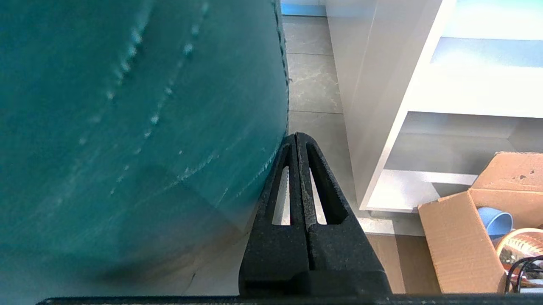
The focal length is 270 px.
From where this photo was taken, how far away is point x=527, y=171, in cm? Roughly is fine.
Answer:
63 cm.
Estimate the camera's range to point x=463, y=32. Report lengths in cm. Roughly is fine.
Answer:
76 cm.
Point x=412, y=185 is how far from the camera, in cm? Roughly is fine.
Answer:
84 cm.
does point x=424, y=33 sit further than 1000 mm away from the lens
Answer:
Nope.
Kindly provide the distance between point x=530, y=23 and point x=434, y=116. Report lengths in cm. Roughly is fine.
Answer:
35 cm.
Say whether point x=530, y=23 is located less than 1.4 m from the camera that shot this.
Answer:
Yep.
